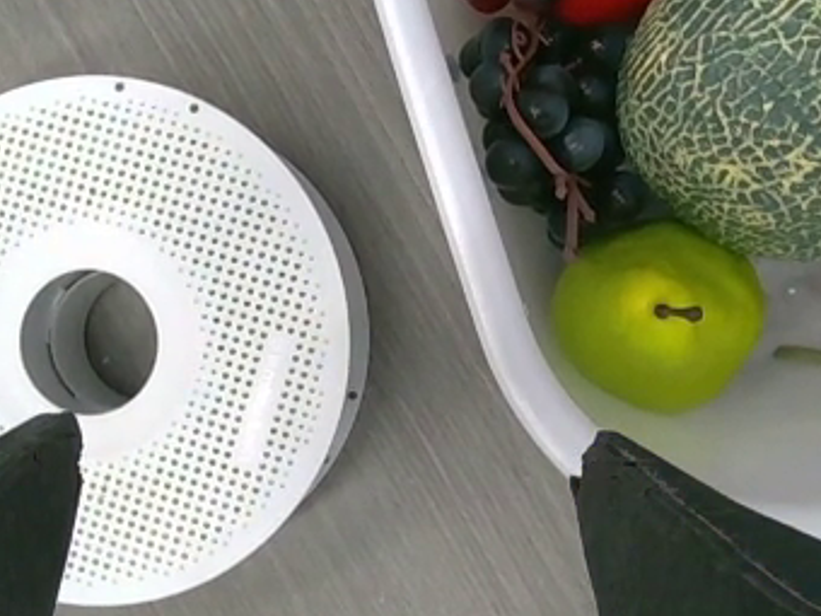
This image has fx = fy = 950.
Q1. If someone meant to list the small green fruit near <658, 308> and the white perforated spool near <73, 175> from left to right but mistakenly went right to left, which would they name first, the small green fruit near <658, 308> or the white perforated spool near <73, 175>?
A) the white perforated spool
B) the small green fruit
A1. B)

Q2. If the robot exchanged the positions of the white perforated spool near <73, 175> and the small green fruit near <658, 308>, would the small green fruit near <658, 308> appear on the right or left of the white perforated spool near <73, 175>?
A) left
B) right
A2. A)

